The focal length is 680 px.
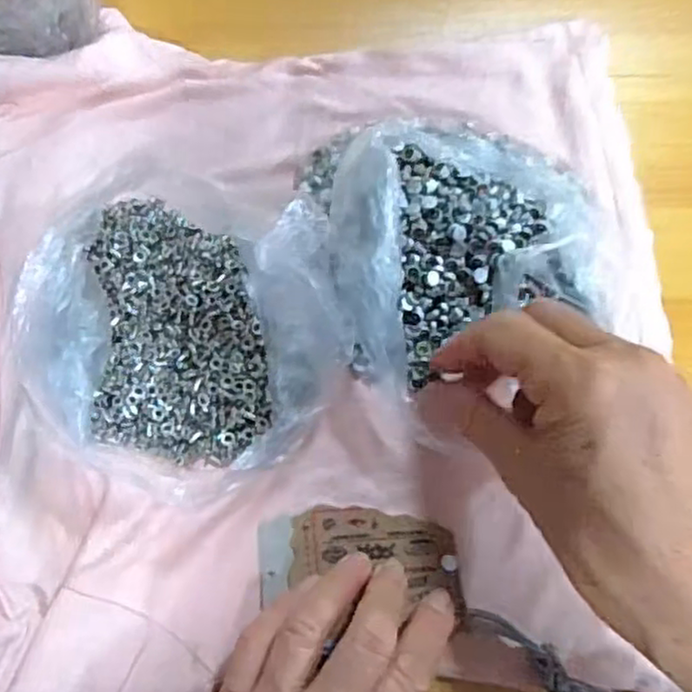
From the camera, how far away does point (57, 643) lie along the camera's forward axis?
26.5 centimetres

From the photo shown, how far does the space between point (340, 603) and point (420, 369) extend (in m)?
0.11

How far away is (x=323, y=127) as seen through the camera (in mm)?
348

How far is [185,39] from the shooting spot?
0.42 m

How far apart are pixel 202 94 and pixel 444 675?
294 mm

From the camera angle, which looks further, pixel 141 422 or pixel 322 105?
pixel 322 105

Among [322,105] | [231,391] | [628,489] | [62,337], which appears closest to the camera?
[628,489]

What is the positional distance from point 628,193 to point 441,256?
10.5 centimetres

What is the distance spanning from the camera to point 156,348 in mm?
303

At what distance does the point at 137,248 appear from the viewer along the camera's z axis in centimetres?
31.5

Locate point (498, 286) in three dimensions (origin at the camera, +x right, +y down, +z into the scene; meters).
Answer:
(0.065, -0.026, 0.318)

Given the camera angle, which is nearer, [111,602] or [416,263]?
[111,602]

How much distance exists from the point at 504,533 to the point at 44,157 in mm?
280

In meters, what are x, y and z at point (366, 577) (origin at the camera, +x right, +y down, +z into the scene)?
(0.007, 0.097, 0.283)

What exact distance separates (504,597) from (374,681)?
0.279 ft

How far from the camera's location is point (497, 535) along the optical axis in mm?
307

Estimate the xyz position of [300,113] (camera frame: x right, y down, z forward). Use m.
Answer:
(-0.025, -0.116, 0.347)

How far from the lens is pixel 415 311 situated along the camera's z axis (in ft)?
1.04

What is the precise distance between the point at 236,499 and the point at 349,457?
55 millimetres

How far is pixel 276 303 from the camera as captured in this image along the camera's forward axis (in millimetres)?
295

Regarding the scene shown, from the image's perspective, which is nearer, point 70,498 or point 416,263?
point 70,498

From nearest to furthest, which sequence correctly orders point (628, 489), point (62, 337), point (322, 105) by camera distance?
point (628, 489), point (62, 337), point (322, 105)

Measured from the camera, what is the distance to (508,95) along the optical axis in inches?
14.29
